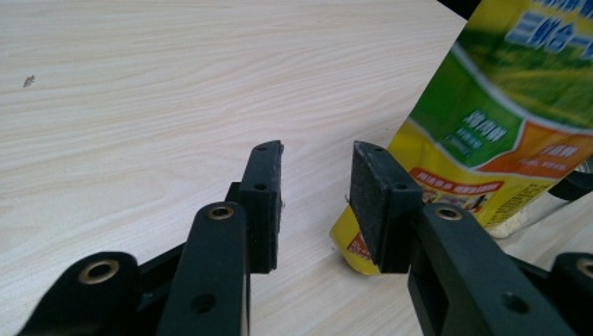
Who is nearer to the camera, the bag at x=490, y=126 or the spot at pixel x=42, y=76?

Out of the bag at x=490, y=126 and the spot at pixel x=42, y=76, closest to the camera is the bag at x=490, y=126.

